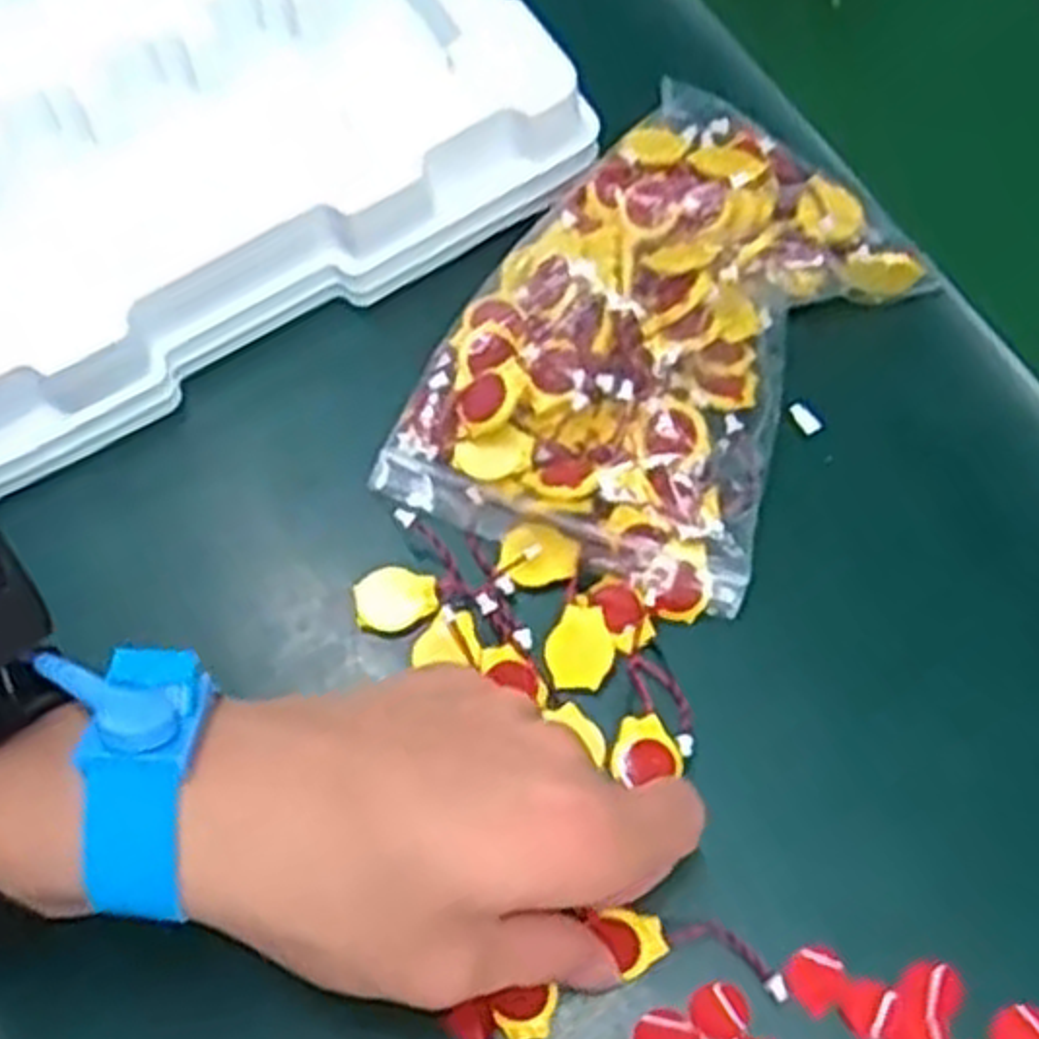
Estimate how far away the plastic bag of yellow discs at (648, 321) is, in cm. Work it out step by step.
Endpoints: (734, 106), (483, 539)
True span: about 15.1 cm
Span in pixels = sqrt((734 - 483)^2 + (539 - 106)^2) = 500 px
Focal length: about 1290 px
Distance from the camera = focal length * true span / span in pixels = 1290 * 15.1 / 500 = 39.0 cm
